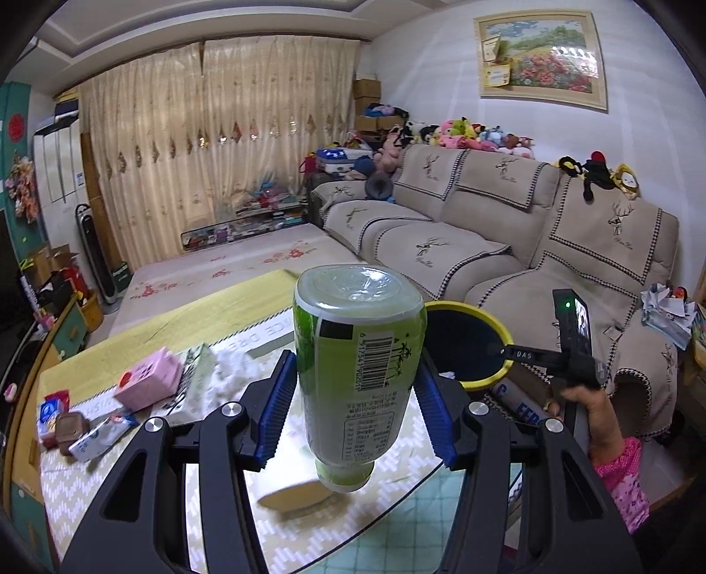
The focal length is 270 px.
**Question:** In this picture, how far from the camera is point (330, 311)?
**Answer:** about 8.8 centimetres

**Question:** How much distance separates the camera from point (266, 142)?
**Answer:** about 241.7 centimetres

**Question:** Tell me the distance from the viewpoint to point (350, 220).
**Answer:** about 185.8 centimetres

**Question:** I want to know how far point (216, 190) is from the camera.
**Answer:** about 247.5 centimetres

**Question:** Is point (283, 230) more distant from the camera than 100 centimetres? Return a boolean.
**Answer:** true

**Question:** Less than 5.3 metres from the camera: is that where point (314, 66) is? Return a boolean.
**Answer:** true

